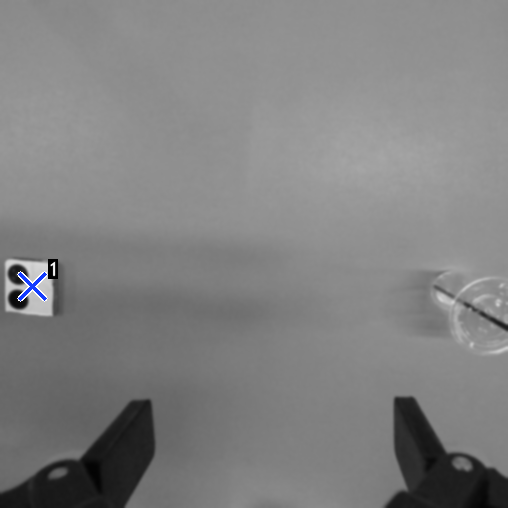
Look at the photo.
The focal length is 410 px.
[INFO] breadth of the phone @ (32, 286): 8cm
